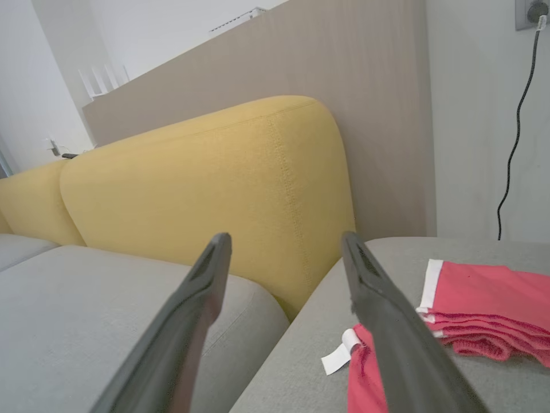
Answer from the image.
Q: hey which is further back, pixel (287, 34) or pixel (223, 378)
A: Pixel (287, 34), by depth.
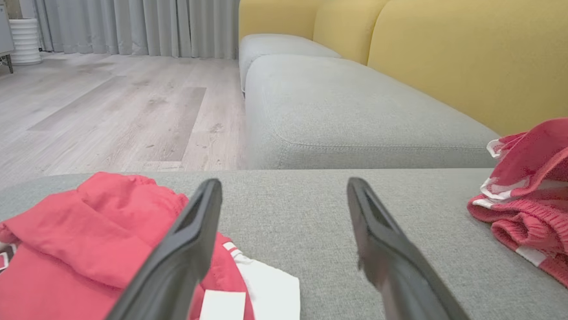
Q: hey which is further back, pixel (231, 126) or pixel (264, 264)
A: Pixel (231, 126), by depth.
